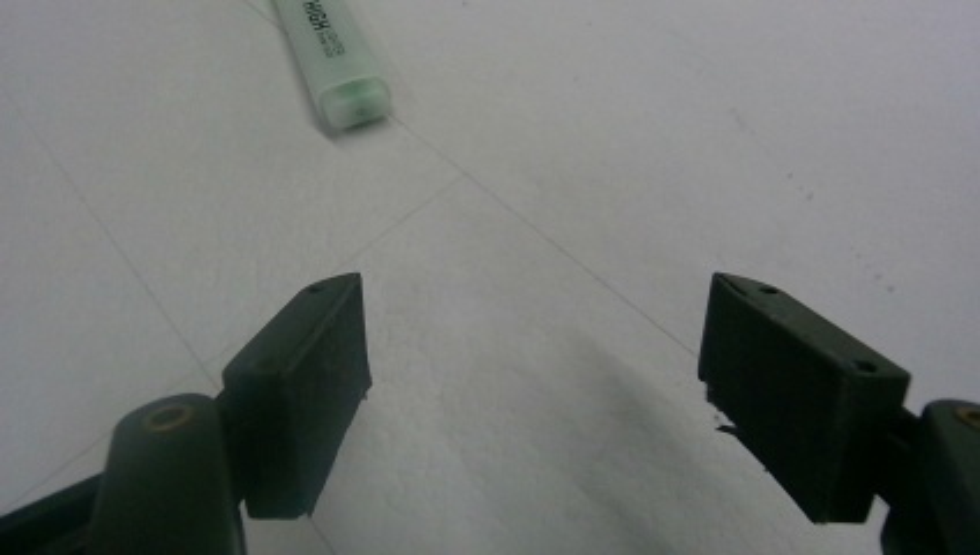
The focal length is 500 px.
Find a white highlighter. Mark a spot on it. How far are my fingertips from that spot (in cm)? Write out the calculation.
Where the fingertips would meet: at (528, 306), depth ≈ 11.2 cm
White highlighter: at (338, 65), depth ≈ 16.6 cm
Ahead = object depth - fingertip depth = 16.6 - 11.2 = 5.4 cm
Right of the fingertips ≈ -5.9 cm
Down from the fingertips ≈ -7.7 cm
Distance = √(ahead² + right² + down²) = √(5.4² + (-5.9)² + (-7.7)²) = 11.1 cm
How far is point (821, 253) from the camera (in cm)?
15.1
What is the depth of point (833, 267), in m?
0.148
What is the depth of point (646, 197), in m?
0.160
